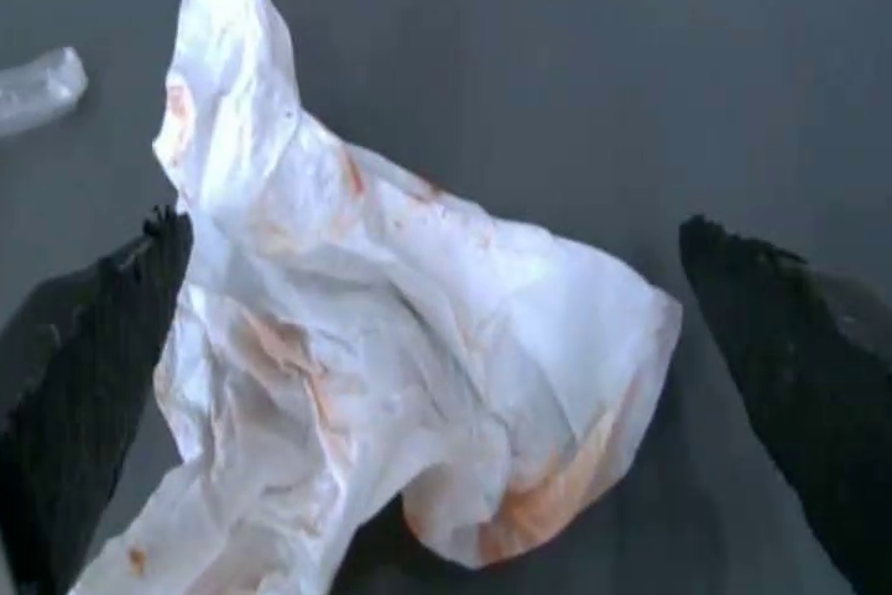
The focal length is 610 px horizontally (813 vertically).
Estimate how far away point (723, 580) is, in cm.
10.7
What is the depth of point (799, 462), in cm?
9.0
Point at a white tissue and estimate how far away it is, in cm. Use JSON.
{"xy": [379, 342], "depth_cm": 10.4}
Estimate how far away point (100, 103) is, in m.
0.15
